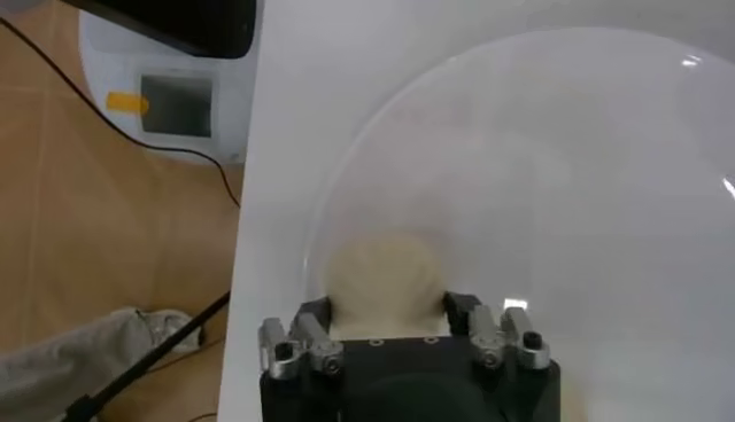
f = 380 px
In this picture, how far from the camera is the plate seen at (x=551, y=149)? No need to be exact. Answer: Depth: 24 centimeters.
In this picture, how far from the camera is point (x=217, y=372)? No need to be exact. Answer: Depth: 108 centimeters.
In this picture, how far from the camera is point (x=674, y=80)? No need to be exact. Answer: Depth: 22 centimeters.
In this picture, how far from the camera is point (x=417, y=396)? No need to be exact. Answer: Depth: 13 centimeters.
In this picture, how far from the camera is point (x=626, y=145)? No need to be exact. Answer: Depth: 23 centimeters.
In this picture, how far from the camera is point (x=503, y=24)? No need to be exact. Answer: Depth: 25 centimeters.
